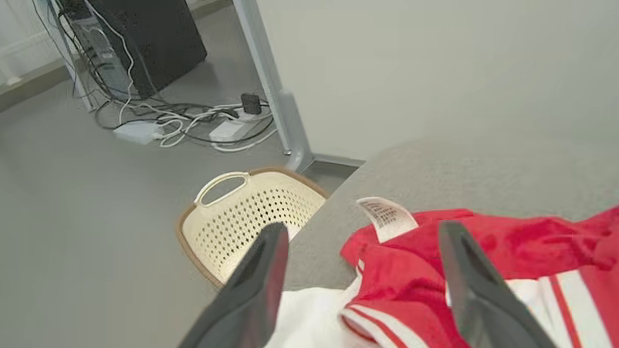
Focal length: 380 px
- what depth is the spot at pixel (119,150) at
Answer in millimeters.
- 1458 millimeters
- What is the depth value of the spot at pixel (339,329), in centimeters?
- 15.5 centimeters
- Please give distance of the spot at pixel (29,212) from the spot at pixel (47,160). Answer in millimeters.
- 347 millimeters
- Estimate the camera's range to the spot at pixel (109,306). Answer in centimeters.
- 83.7 centimeters
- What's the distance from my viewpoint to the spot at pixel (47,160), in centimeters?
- 152.9 centimeters
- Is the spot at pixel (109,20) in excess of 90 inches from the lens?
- No
